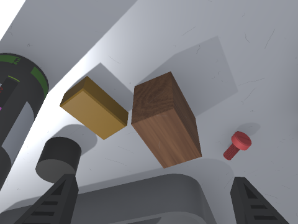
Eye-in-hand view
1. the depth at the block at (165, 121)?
20.5 cm
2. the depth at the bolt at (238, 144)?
26.8 cm
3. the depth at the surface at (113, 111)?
24.3 cm
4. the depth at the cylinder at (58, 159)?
26.6 cm
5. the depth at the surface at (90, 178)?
33.1 cm
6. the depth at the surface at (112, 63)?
23.2 cm
